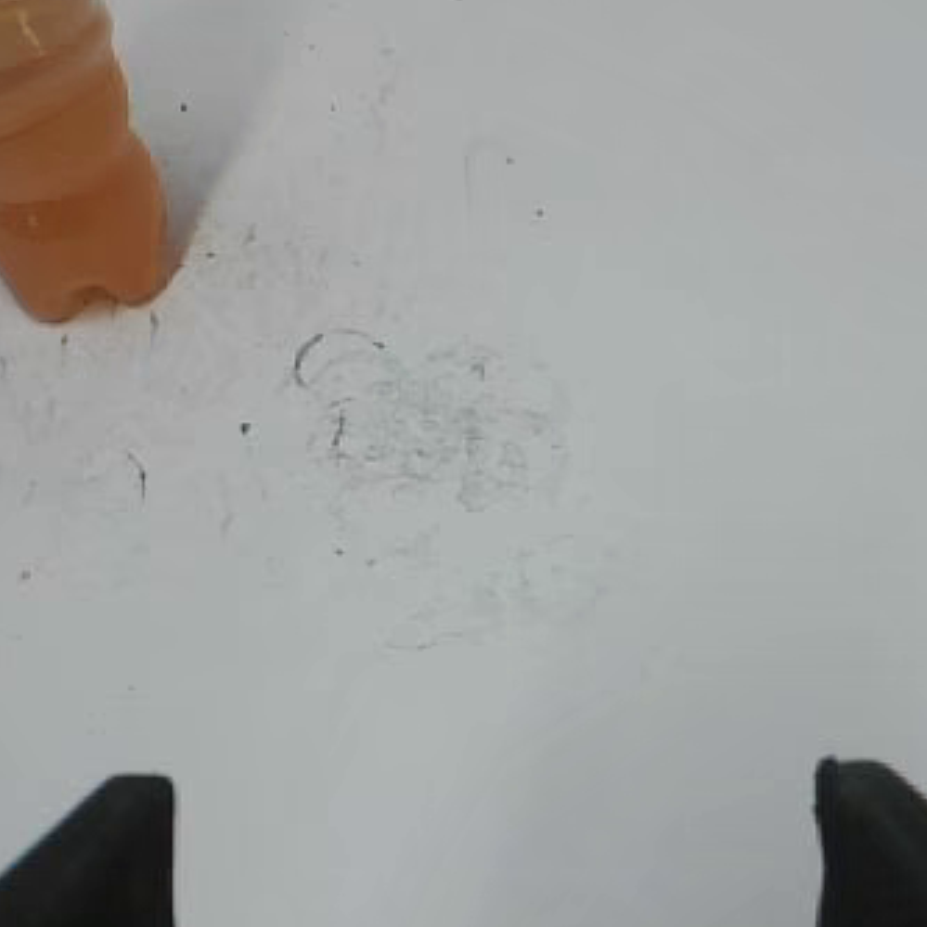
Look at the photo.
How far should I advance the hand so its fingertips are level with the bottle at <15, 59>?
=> About 257 mm, forward only.
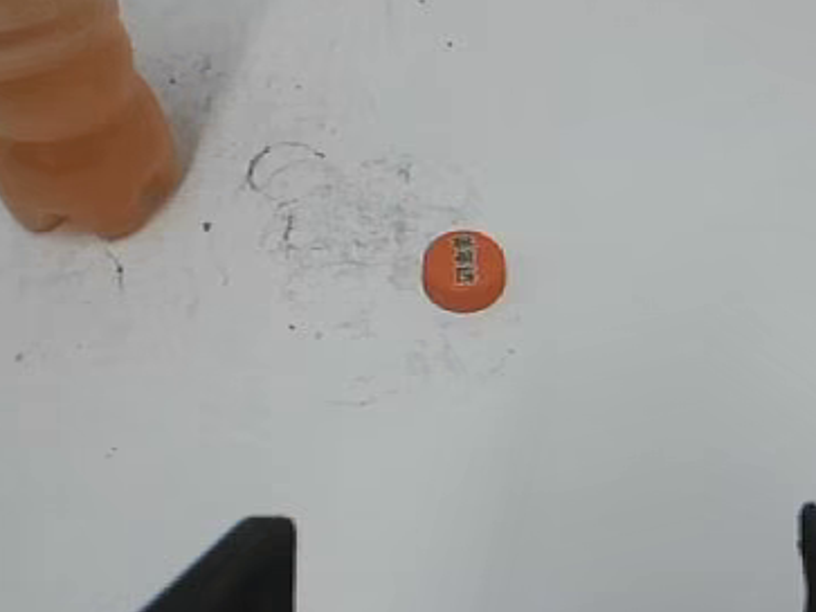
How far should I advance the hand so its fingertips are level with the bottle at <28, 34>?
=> About 232 mm, forward only.
